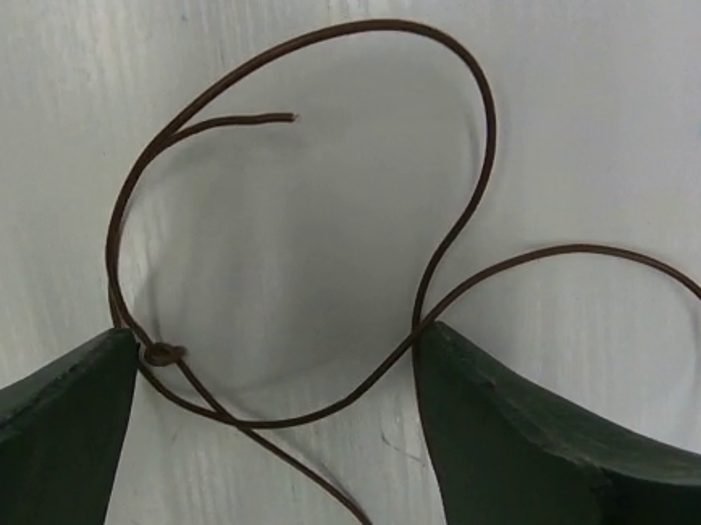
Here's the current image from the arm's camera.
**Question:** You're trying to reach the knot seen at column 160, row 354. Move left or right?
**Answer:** left

